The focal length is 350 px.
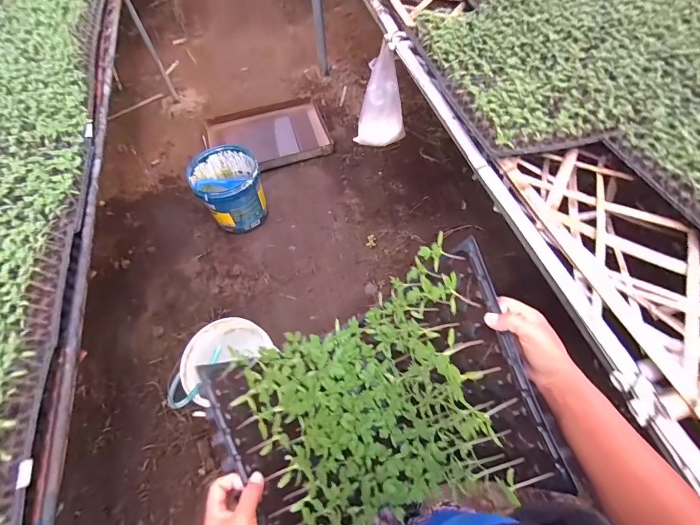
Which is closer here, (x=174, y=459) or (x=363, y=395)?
(x=363, y=395)

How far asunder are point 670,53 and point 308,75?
1887 mm

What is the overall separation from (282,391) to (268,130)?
2.02 m

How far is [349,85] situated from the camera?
2265 millimetres

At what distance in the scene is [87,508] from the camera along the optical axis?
1.22 metres

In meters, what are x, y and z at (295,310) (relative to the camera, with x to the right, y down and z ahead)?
(-0.250, 0.223, 1.617)

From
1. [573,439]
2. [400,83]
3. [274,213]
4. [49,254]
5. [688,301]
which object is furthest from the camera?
[400,83]

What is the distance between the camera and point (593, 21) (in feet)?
3.33

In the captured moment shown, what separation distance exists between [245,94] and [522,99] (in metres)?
1.92

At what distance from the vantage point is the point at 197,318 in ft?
5.16

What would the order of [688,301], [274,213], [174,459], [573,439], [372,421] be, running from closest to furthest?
[573,439]
[372,421]
[688,301]
[174,459]
[274,213]

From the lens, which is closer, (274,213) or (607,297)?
(607,297)

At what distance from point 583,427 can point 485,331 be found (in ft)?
0.43

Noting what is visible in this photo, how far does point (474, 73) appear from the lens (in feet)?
2.97

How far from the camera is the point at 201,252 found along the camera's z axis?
5.635 ft

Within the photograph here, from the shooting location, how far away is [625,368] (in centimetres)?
58.0

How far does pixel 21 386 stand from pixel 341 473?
55.7cm

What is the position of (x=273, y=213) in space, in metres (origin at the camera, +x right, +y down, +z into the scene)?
(-0.397, -0.252, 1.808)

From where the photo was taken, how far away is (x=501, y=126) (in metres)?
0.80

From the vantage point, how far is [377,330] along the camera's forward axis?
0.57 m

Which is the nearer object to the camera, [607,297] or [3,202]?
[607,297]

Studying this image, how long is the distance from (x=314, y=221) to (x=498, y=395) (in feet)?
4.86

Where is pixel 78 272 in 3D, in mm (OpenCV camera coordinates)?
(-585, 22, 755)
